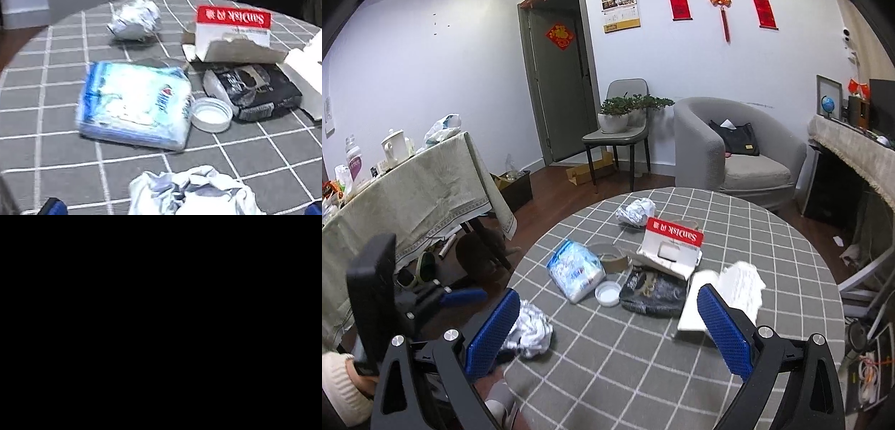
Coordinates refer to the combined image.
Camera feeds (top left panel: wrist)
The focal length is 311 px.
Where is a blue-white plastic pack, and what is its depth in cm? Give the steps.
Location: (135, 105)
Edges: (80, 94), (192, 111)
Apparent span = √((192 - 80)² + (111 - 94)²) = 113 px
Real span ≈ 7.7 cm
Depth = focal length × real span / apparent span = 311 × 7.7 / 113 = 21.2 cm
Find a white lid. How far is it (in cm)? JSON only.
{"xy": [212, 114], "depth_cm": 23.0}
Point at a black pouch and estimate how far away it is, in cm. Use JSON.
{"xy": [257, 89], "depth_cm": 23.9}
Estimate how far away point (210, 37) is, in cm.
28.1
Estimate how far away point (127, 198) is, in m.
0.170
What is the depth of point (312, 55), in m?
0.277
